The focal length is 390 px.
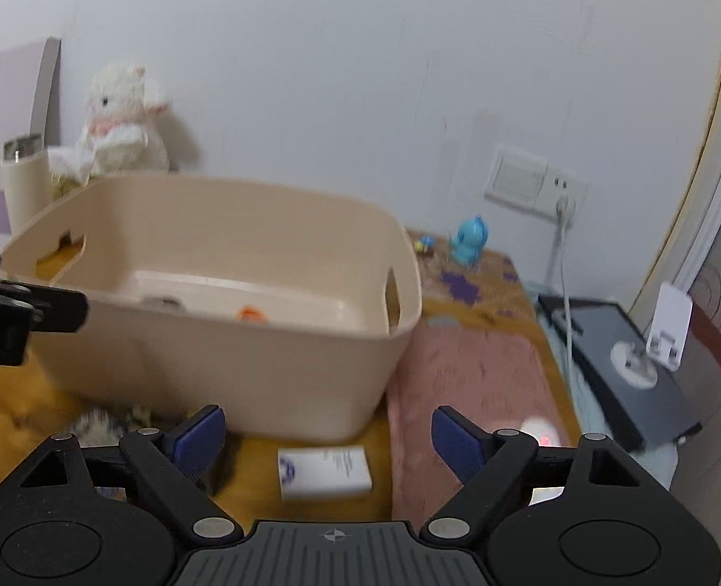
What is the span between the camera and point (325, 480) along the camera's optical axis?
236 millimetres

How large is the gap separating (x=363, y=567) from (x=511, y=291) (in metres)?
0.540

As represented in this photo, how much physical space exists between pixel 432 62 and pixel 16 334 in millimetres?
576

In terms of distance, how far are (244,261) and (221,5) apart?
1.370 ft

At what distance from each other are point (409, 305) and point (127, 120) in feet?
1.611

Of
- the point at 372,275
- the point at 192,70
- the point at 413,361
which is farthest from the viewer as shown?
the point at 192,70

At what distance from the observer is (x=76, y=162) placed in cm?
40.7

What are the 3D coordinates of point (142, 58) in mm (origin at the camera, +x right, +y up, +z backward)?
(-346, 392, -498)

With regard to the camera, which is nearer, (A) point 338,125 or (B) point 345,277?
(B) point 345,277

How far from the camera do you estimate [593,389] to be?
0.485m

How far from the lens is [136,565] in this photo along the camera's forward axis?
4.0 cm

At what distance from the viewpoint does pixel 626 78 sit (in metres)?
0.464

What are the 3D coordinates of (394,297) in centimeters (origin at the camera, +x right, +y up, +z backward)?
(2.7, -0.3, -31.5)

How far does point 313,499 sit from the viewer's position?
0.234 m

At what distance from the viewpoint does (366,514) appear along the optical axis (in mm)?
233

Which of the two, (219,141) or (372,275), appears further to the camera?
(219,141)

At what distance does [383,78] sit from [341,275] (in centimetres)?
32.4

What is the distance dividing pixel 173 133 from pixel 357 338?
56.2cm

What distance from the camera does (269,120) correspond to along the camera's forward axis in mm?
561

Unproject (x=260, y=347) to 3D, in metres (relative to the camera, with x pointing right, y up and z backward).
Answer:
(-0.052, -0.028, -0.201)

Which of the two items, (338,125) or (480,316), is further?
(338,125)

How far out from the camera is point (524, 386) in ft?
0.905

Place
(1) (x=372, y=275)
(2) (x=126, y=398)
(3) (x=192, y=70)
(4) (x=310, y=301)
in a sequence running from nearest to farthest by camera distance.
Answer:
(2) (x=126, y=398) → (1) (x=372, y=275) → (4) (x=310, y=301) → (3) (x=192, y=70)
